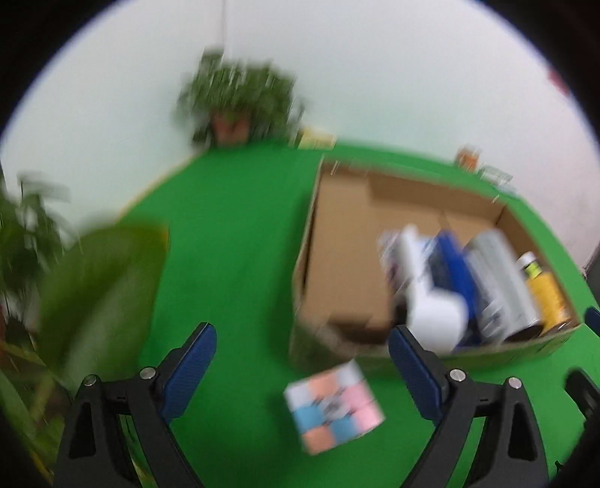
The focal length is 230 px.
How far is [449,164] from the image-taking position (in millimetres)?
809

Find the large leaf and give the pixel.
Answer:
(101, 289)

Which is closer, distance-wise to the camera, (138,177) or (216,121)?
(138,177)

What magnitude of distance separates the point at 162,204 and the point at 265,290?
0.378 m

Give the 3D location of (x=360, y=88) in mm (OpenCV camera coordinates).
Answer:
(235, -657, 707)

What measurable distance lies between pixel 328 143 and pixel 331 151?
0.372 feet

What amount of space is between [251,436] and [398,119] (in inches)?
40.65

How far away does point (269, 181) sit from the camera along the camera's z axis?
0.542 meters

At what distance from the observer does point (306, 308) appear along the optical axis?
18.4cm

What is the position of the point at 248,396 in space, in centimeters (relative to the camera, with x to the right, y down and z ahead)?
(-5.0, 13.4, 18.9)

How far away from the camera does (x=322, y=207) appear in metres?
0.300

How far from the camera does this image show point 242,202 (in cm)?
45.9

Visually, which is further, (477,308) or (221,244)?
(221,244)

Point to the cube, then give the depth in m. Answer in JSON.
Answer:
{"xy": [334, 405], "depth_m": 0.131}

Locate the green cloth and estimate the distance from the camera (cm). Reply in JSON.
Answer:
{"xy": [233, 240], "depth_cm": 36.3}

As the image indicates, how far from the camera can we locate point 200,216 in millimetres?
422

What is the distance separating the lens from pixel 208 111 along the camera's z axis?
67.7cm

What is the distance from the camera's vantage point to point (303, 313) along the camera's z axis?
0.581ft

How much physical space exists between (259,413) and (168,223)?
39.0 centimetres

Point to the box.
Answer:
[306,263]

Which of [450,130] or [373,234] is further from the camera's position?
[450,130]
